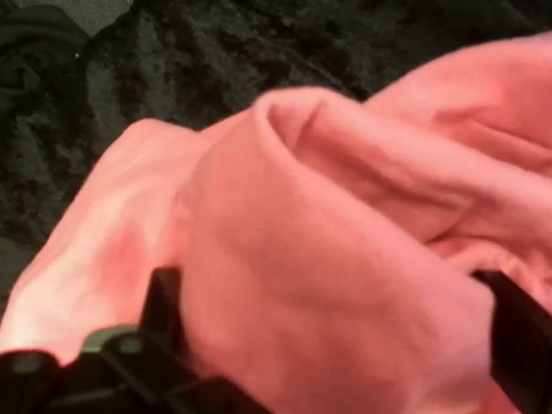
[request] What depth would a depth sensor at the camera report for the pink cloth at [327, 242] (centimeters)? Digits only.
[reply] 12.9
[request] Estimate the extra distance from the camera to pixel [422, 286] compared with pixel [196, 389]. I need it in centimeters. Digits only.
[reply] 3.6
[request] How far is pixel [338, 127] away from pixel [381, 370] (centimeters)? Digits only.
[reply] 5.6
[request] Range to pixel [60, 307] (centimeters)? Digits only.
[reply] 16.6
[request] Quick one: depth of pixel [309, 255] (centimeters)? Digits only.
[reply] 13.1
[request] distance camera pixel [381, 370]
I need it in centimeters. Digits only.
[reply] 13.5
